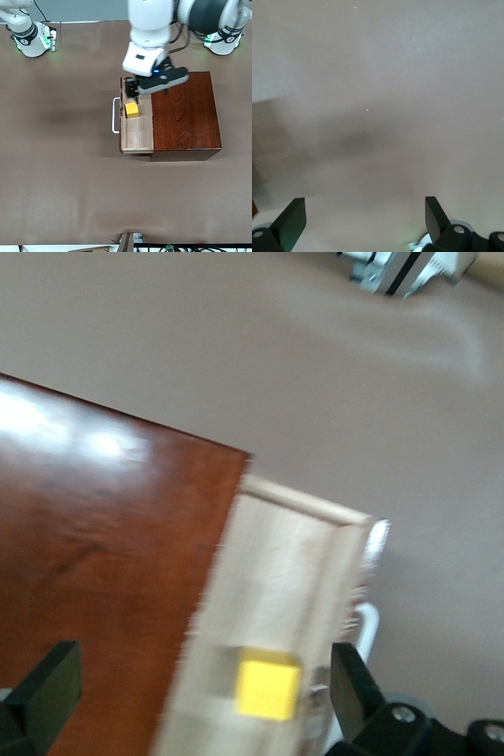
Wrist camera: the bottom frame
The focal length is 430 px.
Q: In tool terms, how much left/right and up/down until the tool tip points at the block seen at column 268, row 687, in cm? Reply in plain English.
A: Shift 4 centimetres right and 12 centimetres down.
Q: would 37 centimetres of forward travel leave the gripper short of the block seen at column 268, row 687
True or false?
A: False
